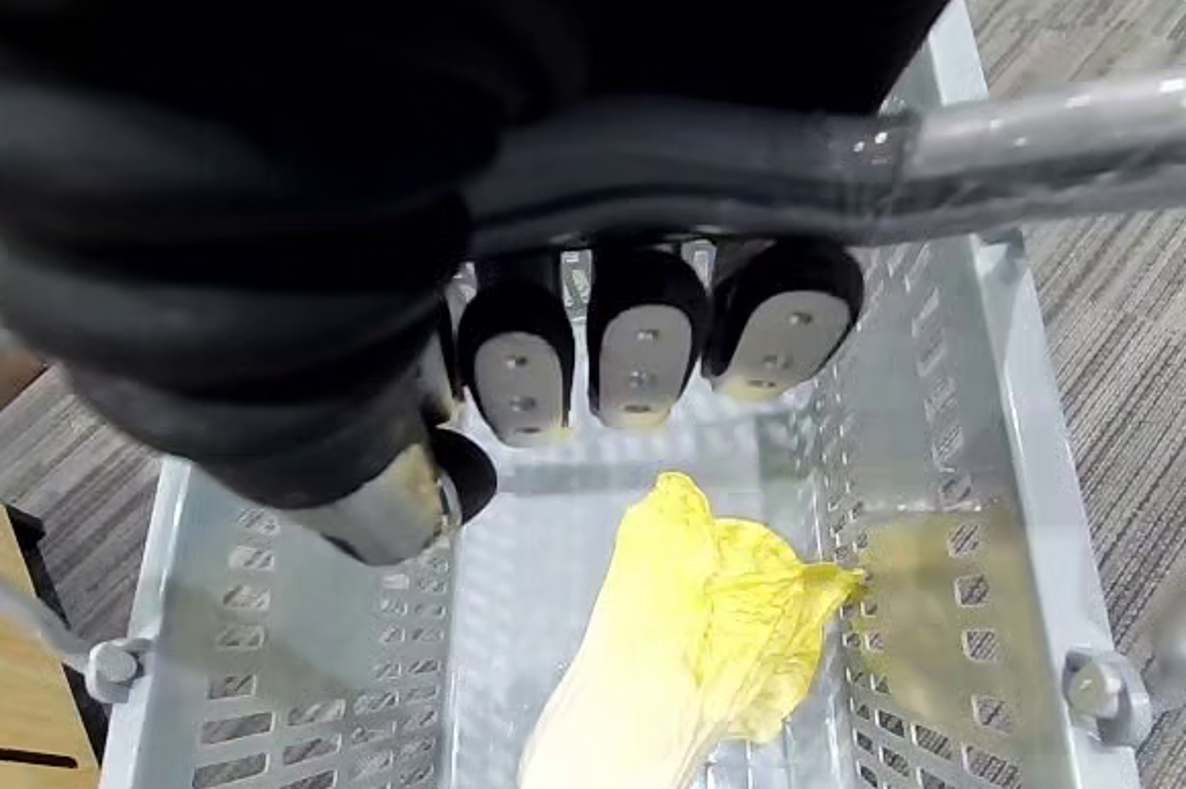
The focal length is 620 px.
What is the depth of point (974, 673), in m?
0.151
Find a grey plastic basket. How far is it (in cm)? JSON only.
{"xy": [315, 743], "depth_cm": 23.6}
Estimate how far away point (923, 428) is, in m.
0.172
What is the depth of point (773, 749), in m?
0.294
